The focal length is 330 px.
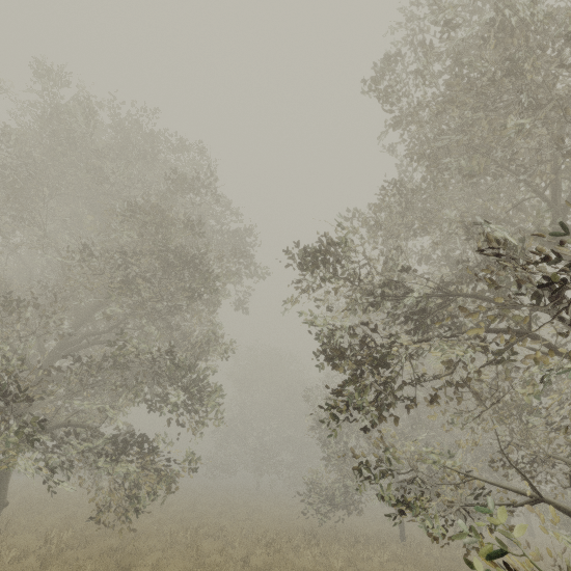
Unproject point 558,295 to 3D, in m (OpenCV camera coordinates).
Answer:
(2.84, 0.10, 3.34)

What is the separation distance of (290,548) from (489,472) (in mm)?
11022

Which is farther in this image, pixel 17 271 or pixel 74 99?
pixel 17 271

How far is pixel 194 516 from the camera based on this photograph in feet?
63.5

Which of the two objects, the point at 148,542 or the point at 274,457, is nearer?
the point at 148,542

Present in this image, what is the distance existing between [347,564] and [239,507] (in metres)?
14.8

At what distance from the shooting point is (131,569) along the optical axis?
8.85m

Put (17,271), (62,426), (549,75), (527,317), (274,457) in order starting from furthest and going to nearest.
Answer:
(274,457) → (17,271) → (62,426) → (549,75) → (527,317)

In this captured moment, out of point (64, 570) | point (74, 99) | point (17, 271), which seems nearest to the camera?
point (64, 570)

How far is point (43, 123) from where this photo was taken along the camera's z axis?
11695mm

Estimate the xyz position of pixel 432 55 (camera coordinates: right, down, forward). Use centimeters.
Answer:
(258, -403, 566)

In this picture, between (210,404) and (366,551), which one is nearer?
(210,404)

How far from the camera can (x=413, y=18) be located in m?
6.97

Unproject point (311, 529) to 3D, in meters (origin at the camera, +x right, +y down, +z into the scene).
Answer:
(1.31, 11.72, 16.05)

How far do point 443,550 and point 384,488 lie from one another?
124 inches

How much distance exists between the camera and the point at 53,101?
42.0 ft

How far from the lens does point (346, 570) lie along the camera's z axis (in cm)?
1108

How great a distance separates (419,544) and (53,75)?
23868 mm

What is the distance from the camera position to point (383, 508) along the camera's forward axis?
32.5 m

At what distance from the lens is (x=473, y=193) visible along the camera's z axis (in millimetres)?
8907

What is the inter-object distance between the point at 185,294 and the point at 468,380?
7510 mm

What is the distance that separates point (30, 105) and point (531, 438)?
18276 mm
